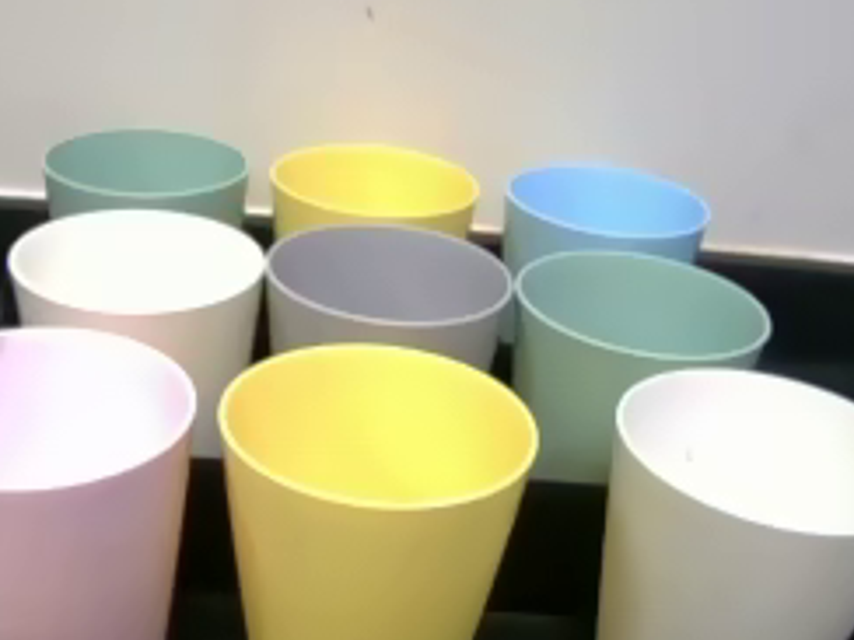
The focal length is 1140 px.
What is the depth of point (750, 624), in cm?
28.2
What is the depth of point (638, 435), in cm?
31.7
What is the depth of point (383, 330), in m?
0.338
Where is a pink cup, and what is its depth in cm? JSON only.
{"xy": [26, 421], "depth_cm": 30.4}
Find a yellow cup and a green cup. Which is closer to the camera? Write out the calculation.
Yellow cup: pixel (376, 435), depth ~ 32.4 cm
Green cup: pixel (635, 316), depth ~ 40.6 cm
Compare the depths: 32.4 < 40.6
Closer to the camera: yellow cup
